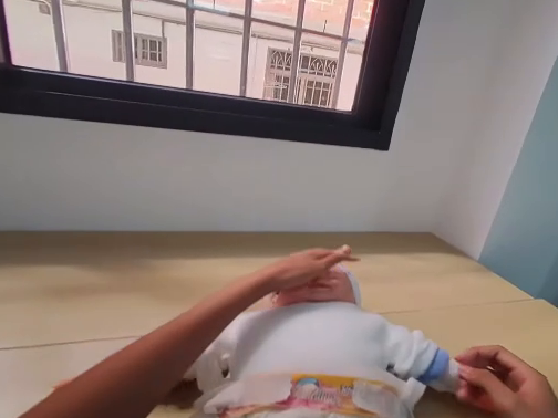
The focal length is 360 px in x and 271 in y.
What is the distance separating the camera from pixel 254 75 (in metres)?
5.518

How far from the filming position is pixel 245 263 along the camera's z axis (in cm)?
76.3

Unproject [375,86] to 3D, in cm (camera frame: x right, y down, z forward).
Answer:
(21.3, -36.4, 77.2)

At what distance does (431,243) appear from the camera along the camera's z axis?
85.1 centimetres

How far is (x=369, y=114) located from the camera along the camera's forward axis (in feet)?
2.593

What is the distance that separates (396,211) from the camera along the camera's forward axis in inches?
34.53

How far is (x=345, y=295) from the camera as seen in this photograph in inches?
17.69

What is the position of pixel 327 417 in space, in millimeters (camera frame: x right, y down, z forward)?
(35, 194, 254)

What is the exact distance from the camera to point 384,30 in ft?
2.380

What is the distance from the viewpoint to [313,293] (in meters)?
0.432

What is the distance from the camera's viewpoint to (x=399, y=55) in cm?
74.2
